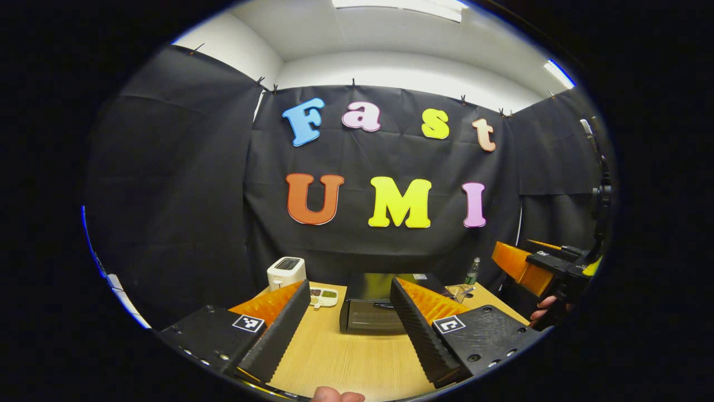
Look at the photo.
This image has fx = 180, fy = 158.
Prompt: How far do you reckon point (346,140) is from point (443,121) in metres? Answer in a sentence.
Response: The 3D distance between point (346,140) and point (443,121) comes to 0.598 meters.

Prompt: Compare the depth of point (244,312) and point (392,243). Which is farther? Answer in a sentence.
Response: Of point (244,312) and point (392,243), the more remote from the camera is point (392,243).

Prompt: Tell me how far into the scene point (328,81) sits, measured from the camera. In metres, please. Answer in a sentence.
Response: Judging by eye, point (328,81) is 0.934 meters from the camera.

Prompt: is point (443,121) further away than 2 meters from cam
Answer yes or no.
Response: no

Prompt: how far away is point (346,140) from the camera in this shot
In metres, please. Answer in a sentence.
Response: From the lens, point (346,140) is about 0.898 meters away.

